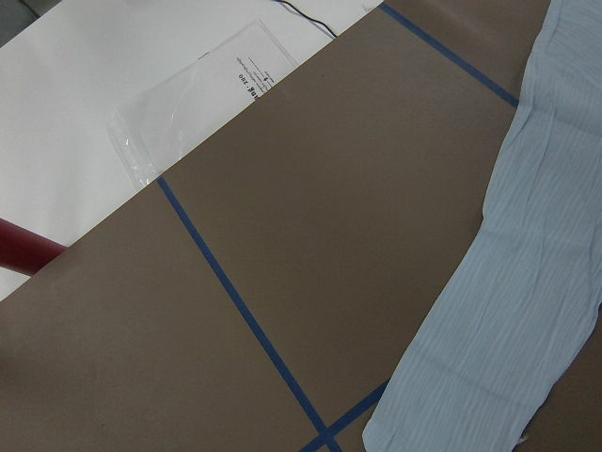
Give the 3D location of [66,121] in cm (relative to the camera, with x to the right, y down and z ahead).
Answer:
(-46.2, -21.1, 85.8)

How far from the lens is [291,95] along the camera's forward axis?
0.607 metres

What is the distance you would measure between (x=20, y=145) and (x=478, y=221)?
863 millimetres

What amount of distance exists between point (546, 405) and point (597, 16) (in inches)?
18.22

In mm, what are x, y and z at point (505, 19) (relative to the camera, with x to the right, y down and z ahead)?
(264, -270, 563)

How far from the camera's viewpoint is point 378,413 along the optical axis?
43.2 centimetres

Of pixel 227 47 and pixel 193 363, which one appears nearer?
pixel 193 363

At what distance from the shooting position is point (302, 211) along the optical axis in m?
0.538

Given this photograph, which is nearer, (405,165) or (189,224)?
(405,165)

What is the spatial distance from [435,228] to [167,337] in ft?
1.105

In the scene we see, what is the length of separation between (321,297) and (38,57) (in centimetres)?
88.1

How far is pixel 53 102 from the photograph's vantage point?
88.9 cm

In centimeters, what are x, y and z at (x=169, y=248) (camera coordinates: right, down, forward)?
(-17.1, 2.5, 56.7)

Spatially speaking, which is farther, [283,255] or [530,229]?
[283,255]

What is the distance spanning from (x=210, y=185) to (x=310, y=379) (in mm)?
284

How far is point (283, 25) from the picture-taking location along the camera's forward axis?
0.799 metres

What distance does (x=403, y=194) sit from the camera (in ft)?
1.681

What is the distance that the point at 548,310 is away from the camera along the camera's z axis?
42.9 centimetres

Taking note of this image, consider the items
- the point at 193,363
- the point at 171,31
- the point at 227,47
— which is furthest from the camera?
the point at 171,31

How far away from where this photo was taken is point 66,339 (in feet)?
1.829

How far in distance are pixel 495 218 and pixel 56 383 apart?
1.813ft

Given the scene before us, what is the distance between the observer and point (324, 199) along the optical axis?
0.537m

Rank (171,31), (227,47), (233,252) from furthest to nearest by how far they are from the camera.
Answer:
(171,31)
(227,47)
(233,252)
